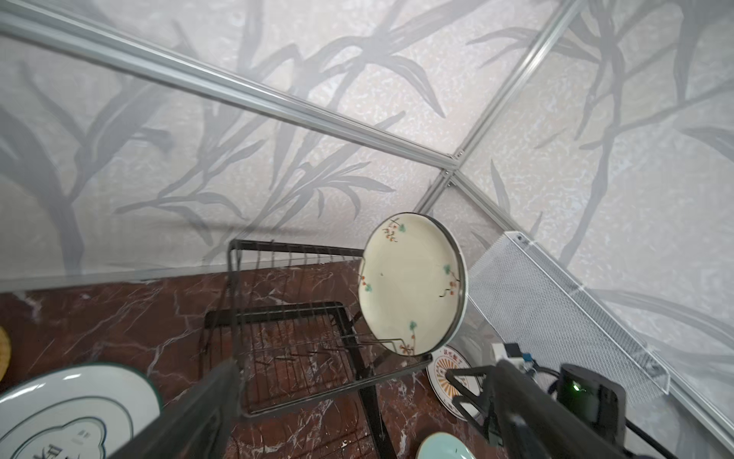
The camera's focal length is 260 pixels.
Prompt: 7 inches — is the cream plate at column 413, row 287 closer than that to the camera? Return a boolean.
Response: false

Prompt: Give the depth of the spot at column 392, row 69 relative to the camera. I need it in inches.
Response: About 19.9 inches from the camera.

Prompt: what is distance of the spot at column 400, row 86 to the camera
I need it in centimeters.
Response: Roughly 54.0 centimeters from the viewpoint.

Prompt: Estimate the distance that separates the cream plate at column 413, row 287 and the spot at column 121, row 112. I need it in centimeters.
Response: Estimated: 46.9 centimeters.

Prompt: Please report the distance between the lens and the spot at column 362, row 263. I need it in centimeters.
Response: It's roughly 46.2 centimeters from the lens.

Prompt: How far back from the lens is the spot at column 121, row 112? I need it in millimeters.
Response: The depth is 351 millimeters.

